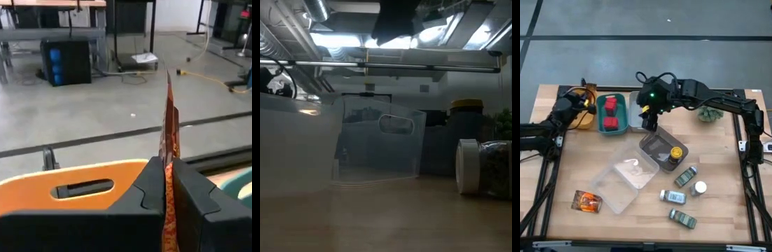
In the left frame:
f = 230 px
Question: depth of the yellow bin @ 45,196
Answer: Measured from the camera, the yellow bin @ 45,196 is 6.8in away.

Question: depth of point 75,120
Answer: Measured from the camera, point 75,120 is 78.8in away.

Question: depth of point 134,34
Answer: Measured from the camera, point 134,34 is 153.5in away.

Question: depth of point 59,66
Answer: Measured from the camera, point 59,66 is 96.7in away.

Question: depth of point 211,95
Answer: Measured from the camera, point 211,95 is 94.2in away.

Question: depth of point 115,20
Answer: Measured from the camera, point 115,20 is 113.6in away.

